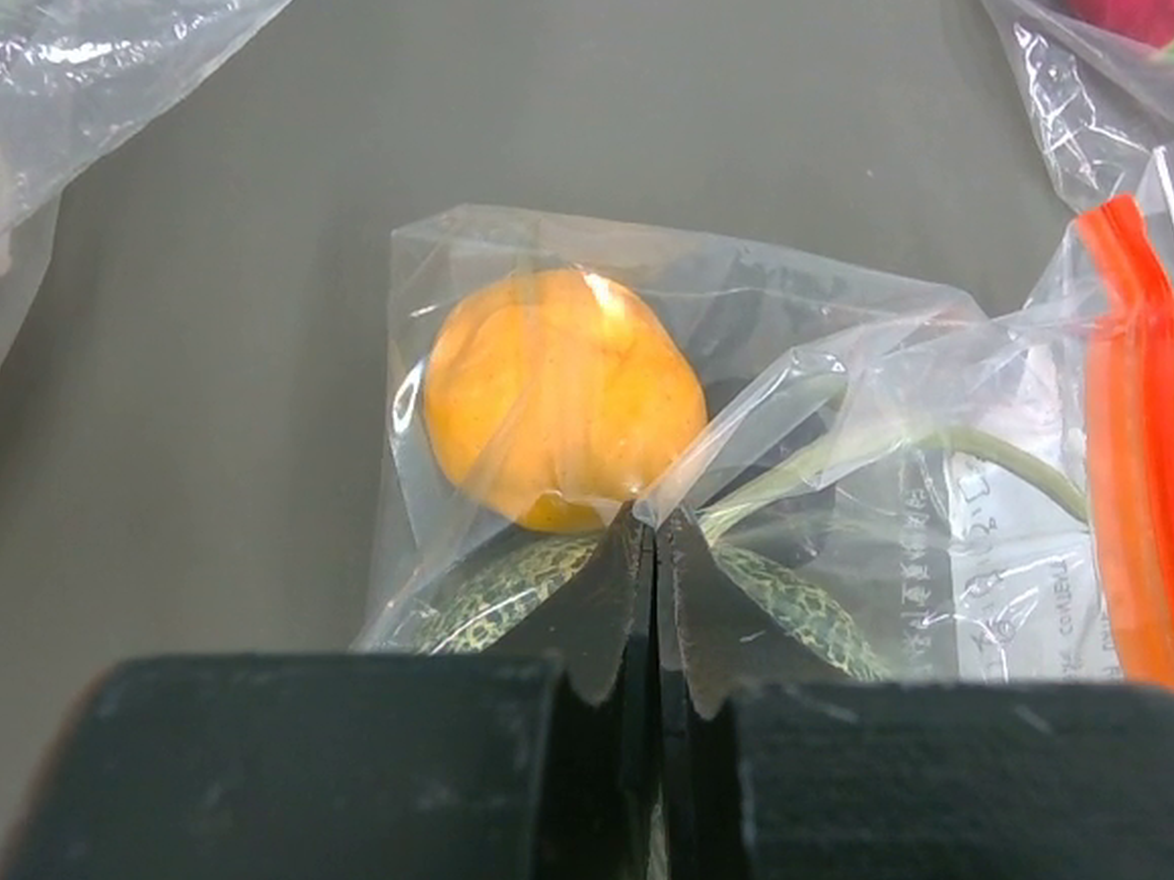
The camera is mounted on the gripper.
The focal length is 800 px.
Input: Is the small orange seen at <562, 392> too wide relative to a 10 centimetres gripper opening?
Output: Nope
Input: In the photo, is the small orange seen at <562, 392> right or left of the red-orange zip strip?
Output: left
